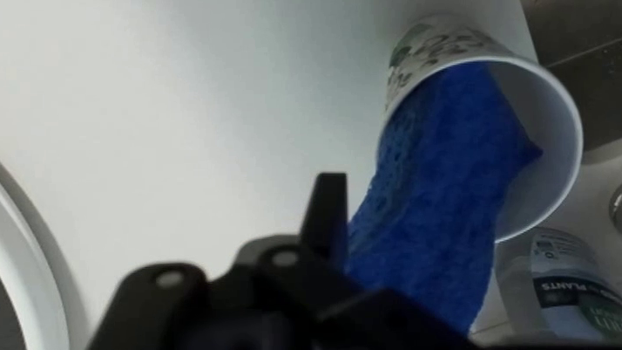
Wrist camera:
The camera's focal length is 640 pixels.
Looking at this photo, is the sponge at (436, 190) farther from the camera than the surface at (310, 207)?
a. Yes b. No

a.

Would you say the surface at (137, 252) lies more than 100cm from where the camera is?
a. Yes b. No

b.

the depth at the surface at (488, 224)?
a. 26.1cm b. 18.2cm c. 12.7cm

a.

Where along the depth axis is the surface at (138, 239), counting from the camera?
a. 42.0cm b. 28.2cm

a.

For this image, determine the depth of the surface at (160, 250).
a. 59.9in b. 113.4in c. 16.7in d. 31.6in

c.

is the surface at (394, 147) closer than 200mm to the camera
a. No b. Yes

a.

